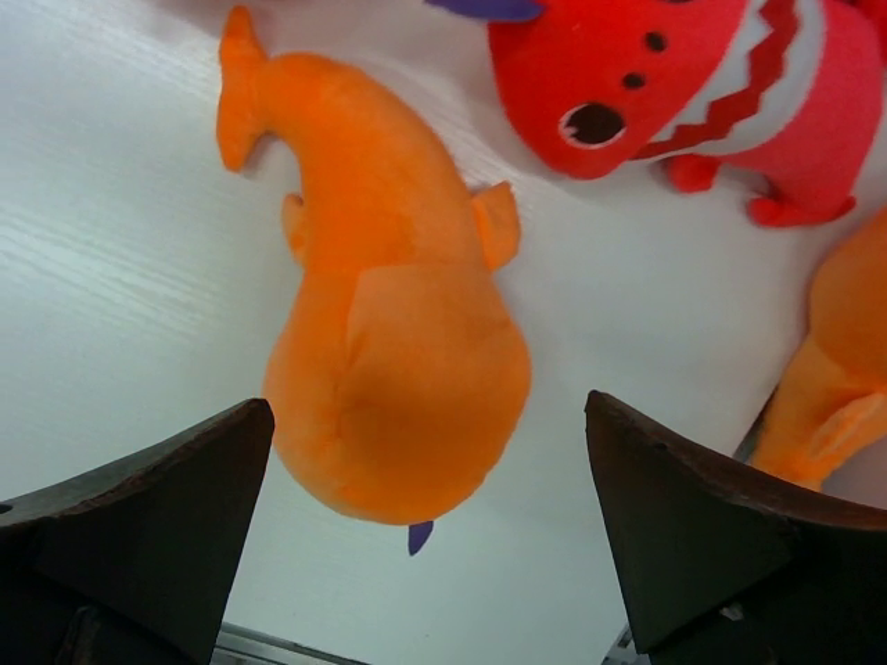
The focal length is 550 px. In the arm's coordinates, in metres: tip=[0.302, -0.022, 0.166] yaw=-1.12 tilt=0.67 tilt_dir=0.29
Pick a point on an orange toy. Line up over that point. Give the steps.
Orange toy: at (398, 374)
Going straight down, the gripper lands at: (415, 358)
Gap right in the image ~ -0.007 m
Gap up in the image ~ -0.005 m
Image right, in the arm's axes = (cos(yaw), sin(yaw)) = (cos(-1.12), sin(-1.12)) = (0.436, -0.900)
Image up, in the arm's axes = (-sin(yaw), cos(yaw)) = (0.900, 0.436)
Move = gap right * image right + gap up * image up = -0.007 * (0.436, -0.900) + (-0.005) * (0.900, 0.436) = (-0.008, 0.004) m
New position = tip + move = (0.302, -0.022) + (-0.008, 0.004) = (0.294, -0.018) m
Distance to move = sqrt((-0.008)**2 + 0.004**2) = 0.009 m
Already lined up (within 0.02 m)? 0.009 < 0.02, so yes
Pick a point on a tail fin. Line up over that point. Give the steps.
Tail fin: at (241, 125)
Going straight down, the gripper lands at: (415, 358)
Gap right in the image ~ -0.070 m
Gap up in the image ~ 0.092 m
Image right, in the arm's axes = (cos(yaw), sin(yaw)) = (cos(-1.12), sin(-1.12)) = (0.436, -0.900)
Image up, in the arm's axes = (-sin(yaw), cos(yaw)) = (0.900, 0.436)
Move = gap right * image right + gap up * image up = -0.070 * (0.436, -0.900) + 0.092 * (0.900, 0.436) = (0.052, 0.103) m
New position = tip + move = (0.302, -0.022) + (0.052, 0.103) = (0.354, 0.081) m
Distance to move = sqrt(0.052**2 + 0.103**2) = 0.115 m
Already lined up (within 0.02 m)? 0.115 >= 0.02, so no
